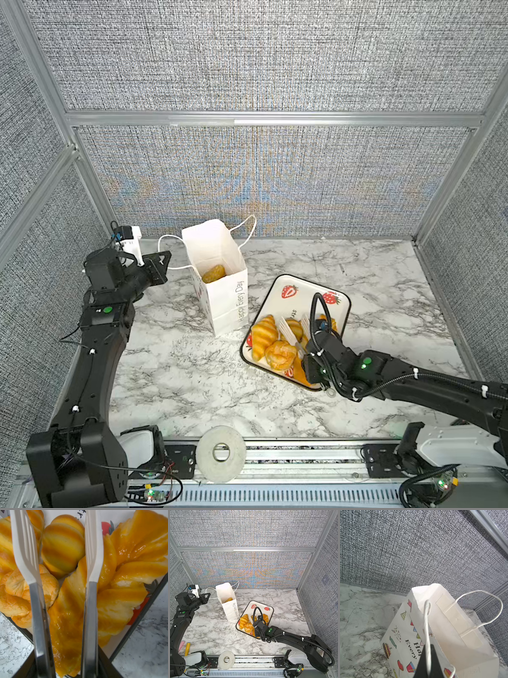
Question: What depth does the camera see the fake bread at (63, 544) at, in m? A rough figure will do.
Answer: 0.12

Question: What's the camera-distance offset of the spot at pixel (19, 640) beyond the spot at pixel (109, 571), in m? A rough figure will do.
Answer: 0.03

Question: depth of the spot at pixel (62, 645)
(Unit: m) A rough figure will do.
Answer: 0.11

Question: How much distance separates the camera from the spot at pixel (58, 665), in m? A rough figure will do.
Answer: 0.11

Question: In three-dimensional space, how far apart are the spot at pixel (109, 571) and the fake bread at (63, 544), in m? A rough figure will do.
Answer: 0.07

